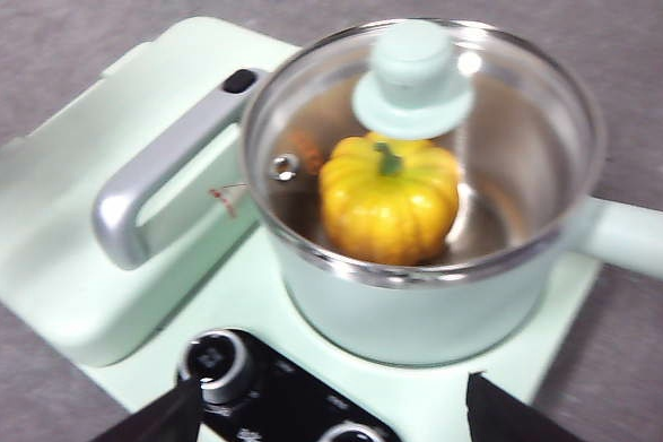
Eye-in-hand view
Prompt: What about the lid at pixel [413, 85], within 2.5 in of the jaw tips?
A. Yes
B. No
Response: B. No

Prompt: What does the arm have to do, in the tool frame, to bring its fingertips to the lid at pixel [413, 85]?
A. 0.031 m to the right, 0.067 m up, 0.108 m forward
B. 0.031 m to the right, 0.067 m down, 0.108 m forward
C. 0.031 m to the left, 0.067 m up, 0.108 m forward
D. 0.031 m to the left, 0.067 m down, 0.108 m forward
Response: A. 0.031 m to the right, 0.067 m up, 0.108 m forward

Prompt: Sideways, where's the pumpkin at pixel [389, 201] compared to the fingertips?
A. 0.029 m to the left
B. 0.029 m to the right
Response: B. 0.029 m to the right

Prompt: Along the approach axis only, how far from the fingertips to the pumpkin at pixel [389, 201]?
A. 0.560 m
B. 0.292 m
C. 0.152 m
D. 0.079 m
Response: C. 0.152 m

